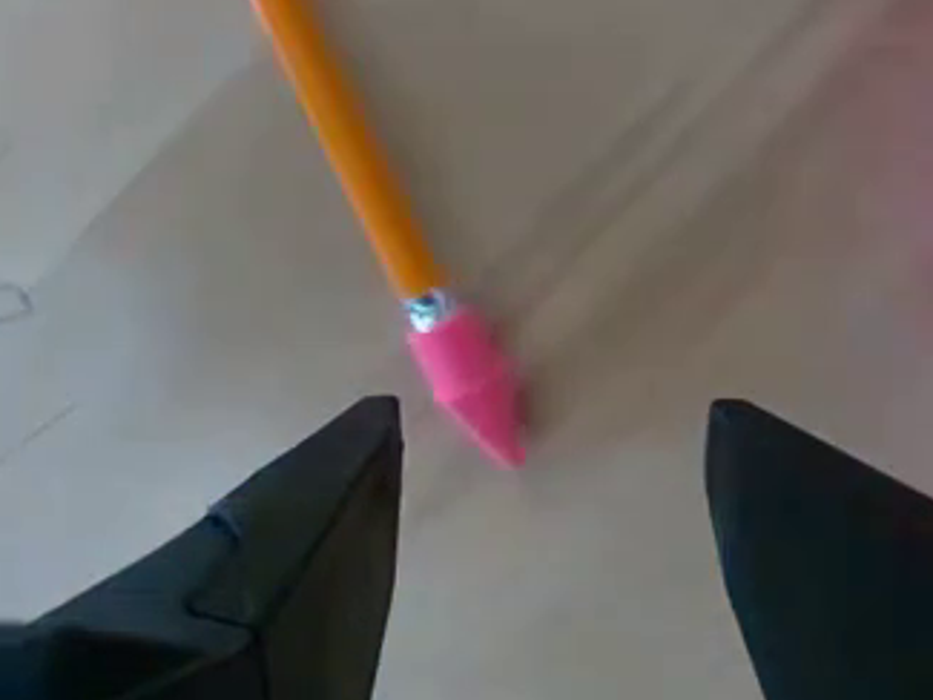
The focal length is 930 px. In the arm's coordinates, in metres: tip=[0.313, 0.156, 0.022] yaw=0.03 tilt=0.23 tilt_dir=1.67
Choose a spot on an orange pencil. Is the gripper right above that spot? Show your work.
Orange pencil: pixel (452, 342)
Going straight down, the gripper lands at: (556, 376)
Error right in the picture ≈ -0.017 m
Error up in the picture ≈ 0.007 m
Picture right, in the arm's axes = (cos(yaw), sin(yaw)) = (cos(0.03), sin(0.03)) = (1.000, 0.030)
Picture up, in the arm's axes = (-sin(yaw), cos(yaw)) = (-0.030, 1.000)
Move = error right × picture right + error up × picture up = -0.017 × (1.000, 0.030) + 0.007 × (-0.030, 1.000) = (-0.017, 0.006) m
New position = tip + move = (0.313, 0.156) + (-0.017, 0.006) = (0.296, 0.162) m
Length of the move = √((-0.017)² + 0.006²) = 0.018 m
Lined up (within 0.02 m)? 0.018 < 0.02, so yes
